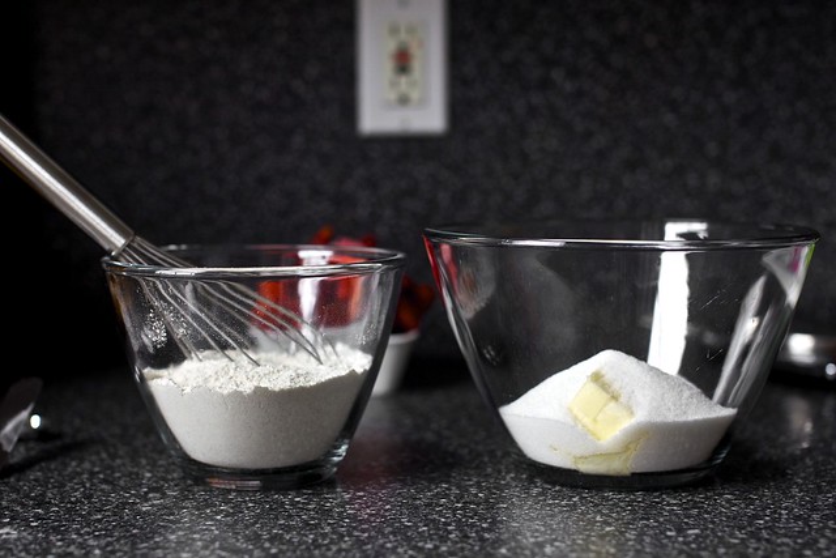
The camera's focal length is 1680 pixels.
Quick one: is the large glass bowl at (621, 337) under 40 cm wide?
Yes.
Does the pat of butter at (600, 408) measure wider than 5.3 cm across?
No.
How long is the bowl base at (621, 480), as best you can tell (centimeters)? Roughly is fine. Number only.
10
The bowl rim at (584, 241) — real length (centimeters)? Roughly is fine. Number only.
23
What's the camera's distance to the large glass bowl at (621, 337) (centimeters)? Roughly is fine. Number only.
95
